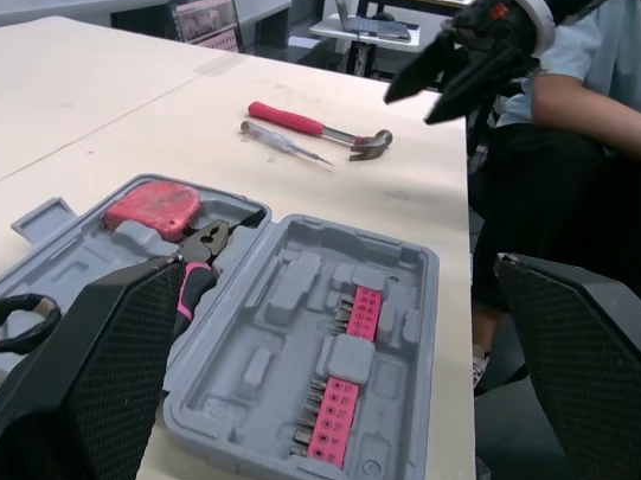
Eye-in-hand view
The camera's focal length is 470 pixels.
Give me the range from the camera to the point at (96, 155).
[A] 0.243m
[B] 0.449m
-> B
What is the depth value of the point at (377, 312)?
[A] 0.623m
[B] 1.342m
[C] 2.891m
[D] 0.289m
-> D
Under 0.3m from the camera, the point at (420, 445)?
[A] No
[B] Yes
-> B
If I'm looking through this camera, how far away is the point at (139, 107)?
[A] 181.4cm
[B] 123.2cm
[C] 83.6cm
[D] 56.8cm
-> D
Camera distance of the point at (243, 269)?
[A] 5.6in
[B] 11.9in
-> B
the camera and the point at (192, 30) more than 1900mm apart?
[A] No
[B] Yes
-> A
